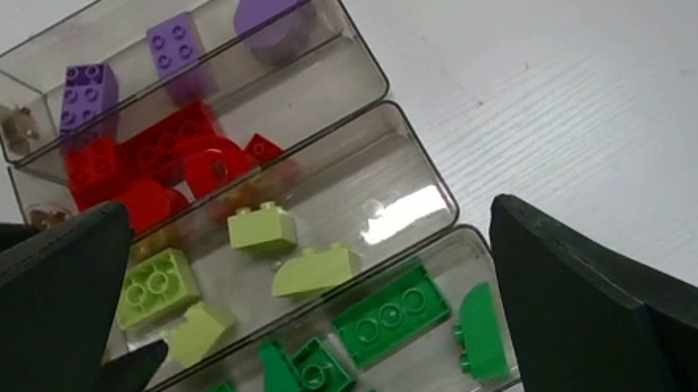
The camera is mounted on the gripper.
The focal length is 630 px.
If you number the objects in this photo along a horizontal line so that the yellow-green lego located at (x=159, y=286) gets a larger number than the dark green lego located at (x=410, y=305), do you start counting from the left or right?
right
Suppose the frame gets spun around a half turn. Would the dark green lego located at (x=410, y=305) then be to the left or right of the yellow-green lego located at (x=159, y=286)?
left
